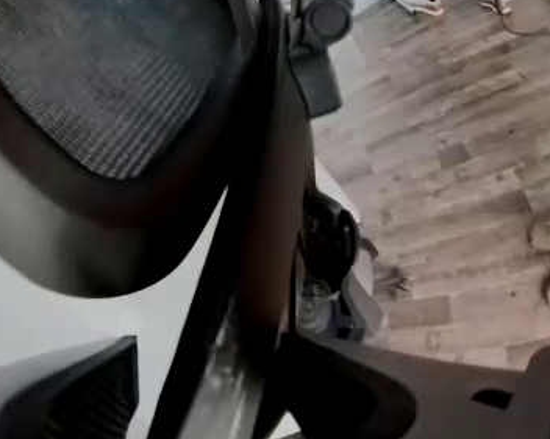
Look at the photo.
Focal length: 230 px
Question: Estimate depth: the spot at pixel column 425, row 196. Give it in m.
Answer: 1.013 m.

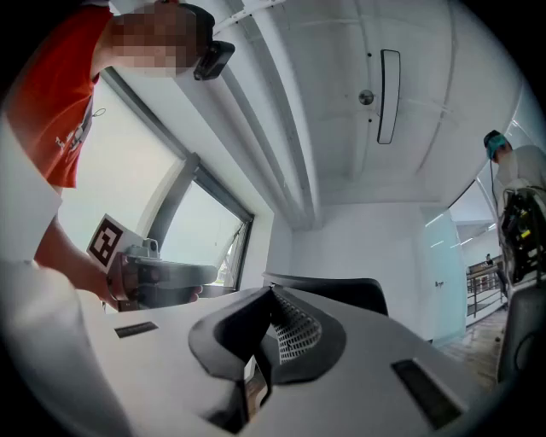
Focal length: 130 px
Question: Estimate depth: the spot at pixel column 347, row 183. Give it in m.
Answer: 2.869 m.

